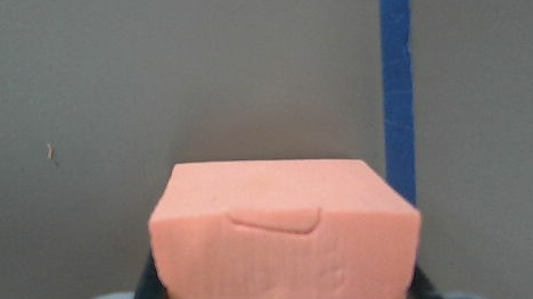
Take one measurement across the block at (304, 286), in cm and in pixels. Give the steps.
Physical size ≈ 5.6 cm
Endpoints: (165, 286), (408, 286)
Apparent size = 408 − 165 = 243 px
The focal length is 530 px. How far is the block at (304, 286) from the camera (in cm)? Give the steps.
Distance from the camera = focal length × physical size ÷ apparent size = 530 × 5.6 ÷ 243 = 12.2 cm
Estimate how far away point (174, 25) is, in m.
0.170
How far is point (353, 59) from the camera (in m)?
0.172
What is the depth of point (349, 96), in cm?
17.4
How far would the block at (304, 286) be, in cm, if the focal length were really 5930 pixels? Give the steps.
Distance from the camera = focal length × physical size ÷ apparent size = 5930 × 5.6 ÷ 243 = 136.7 cm
